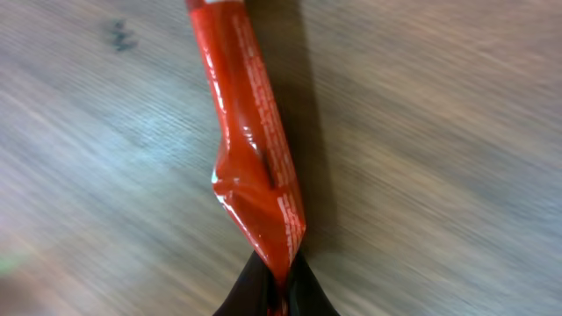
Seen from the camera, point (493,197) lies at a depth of 0.077 metres.
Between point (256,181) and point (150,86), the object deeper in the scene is point (150,86).
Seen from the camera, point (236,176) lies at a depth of 0.074 metres.
